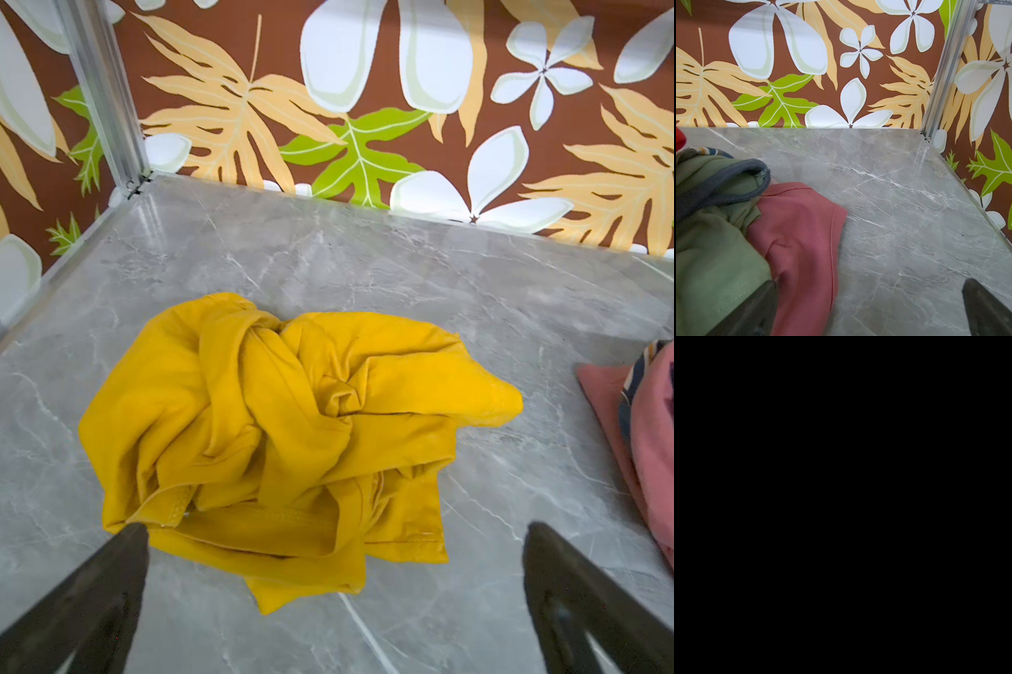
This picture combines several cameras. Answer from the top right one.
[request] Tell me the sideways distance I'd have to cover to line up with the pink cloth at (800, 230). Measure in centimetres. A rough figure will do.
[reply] left by 7 cm
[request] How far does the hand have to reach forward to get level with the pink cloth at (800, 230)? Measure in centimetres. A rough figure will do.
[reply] 10 cm
